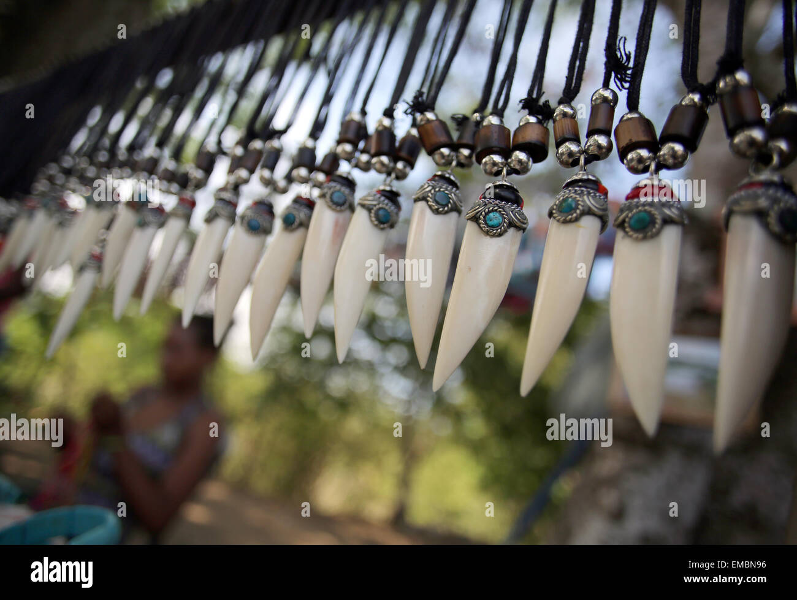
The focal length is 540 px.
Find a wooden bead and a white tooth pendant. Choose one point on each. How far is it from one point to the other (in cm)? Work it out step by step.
Wooden bead: at (685, 126), depth ≈ 12.9 cm
White tooth pendant: at (645, 292), depth ≈ 12.3 cm
Gap across the image ≈ 4.2 cm
Depth gap = 12.9 − 12.3 = 0.6 cm
Straight-line distance = √(gap across the image² + depth gap²) = √(4.2² + 0.6²) = 4.2 cm
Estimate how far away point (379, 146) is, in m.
0.171
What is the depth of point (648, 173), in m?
0.136
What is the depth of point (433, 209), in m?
0.152
